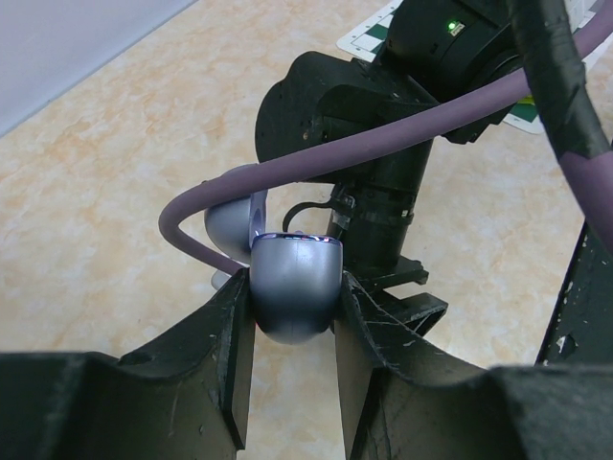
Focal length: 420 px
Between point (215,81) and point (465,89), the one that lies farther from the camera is point (215,81).
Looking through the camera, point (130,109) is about 59 cm away.
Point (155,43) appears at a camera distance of 68 cm.
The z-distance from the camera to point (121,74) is 64 cm.
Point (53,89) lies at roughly 62 cm from the camera.
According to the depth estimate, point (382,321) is 10 cm from the camera.
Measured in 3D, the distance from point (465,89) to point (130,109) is 51 cm.
